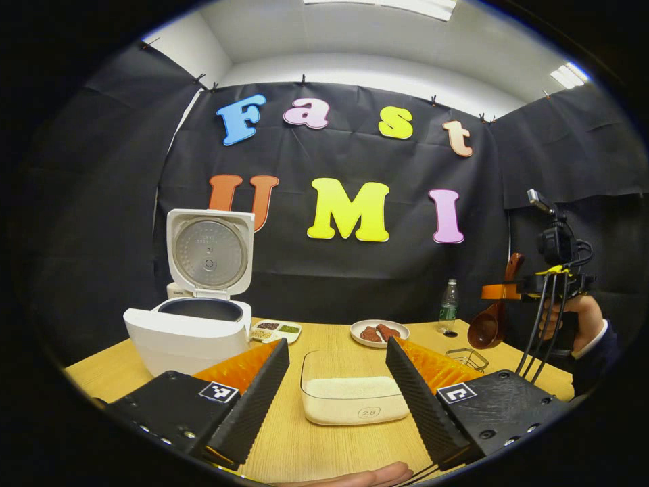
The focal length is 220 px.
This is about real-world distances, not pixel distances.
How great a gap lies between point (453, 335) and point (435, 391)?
2.181ft

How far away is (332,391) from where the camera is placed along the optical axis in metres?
0.332

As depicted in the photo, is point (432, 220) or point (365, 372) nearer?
point (365, 372)

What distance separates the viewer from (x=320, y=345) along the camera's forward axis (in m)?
0.551

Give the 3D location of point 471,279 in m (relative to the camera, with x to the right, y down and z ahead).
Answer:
(0.628, 0.178, 0.760)

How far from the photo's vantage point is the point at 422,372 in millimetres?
85

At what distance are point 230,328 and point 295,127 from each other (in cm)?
93.9

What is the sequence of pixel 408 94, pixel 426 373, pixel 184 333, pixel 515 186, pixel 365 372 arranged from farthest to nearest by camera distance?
pixel 408 94
pixel 515 186
pixel 365 372
pixel 184 333
pixel 426 373

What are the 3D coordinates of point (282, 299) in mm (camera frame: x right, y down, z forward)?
(-169, 250, 813)

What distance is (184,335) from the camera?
23.7cm

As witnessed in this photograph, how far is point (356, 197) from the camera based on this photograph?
845mm

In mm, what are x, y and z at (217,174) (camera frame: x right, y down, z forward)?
(-476, -338, 821)

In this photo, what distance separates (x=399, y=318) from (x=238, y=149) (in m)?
1.095

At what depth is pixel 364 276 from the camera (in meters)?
0.828

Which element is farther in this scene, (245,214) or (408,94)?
(408,94)

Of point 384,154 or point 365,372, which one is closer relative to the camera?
point 365,372

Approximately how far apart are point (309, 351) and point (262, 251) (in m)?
0.469

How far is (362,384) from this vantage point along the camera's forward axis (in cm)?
35.7

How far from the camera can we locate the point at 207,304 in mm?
472

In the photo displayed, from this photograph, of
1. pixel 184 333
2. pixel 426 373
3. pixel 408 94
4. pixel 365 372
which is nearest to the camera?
pixel 426 373

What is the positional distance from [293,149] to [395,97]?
24.81 inches

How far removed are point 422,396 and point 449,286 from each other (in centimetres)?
67.3

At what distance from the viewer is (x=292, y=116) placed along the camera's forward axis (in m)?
0.848
